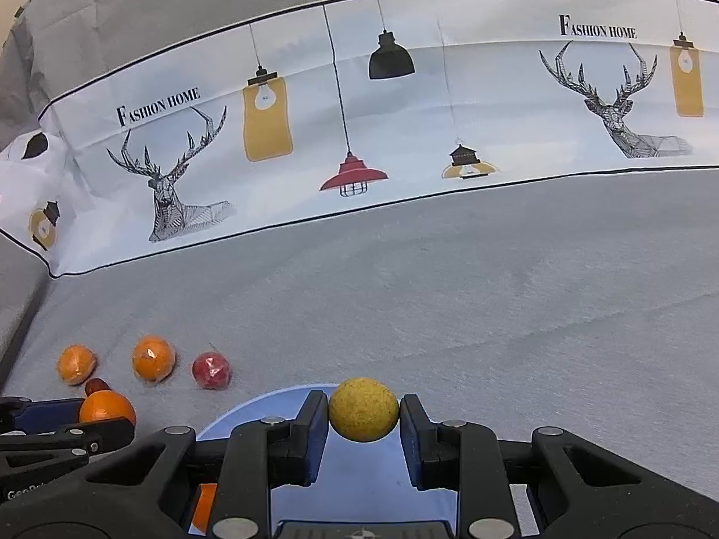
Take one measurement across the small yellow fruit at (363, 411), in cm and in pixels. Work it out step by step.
True size: about 2.1 cm
Opposite edges: (363, 377), (363, 442)
Apparent size = 442 - 377 = 65 px
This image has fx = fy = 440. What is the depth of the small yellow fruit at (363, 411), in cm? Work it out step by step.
Distance = focal length * true size / apparent size = 440 * 2.1 / 65 = 14.2 cm
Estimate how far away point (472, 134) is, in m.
0.504
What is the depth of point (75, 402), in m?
0.216
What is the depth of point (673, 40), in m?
0.425
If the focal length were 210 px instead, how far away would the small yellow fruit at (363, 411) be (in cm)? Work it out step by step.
Distance = focal length * true size / apparent size = 210 * 2.1 / 65 = 6.8 cm
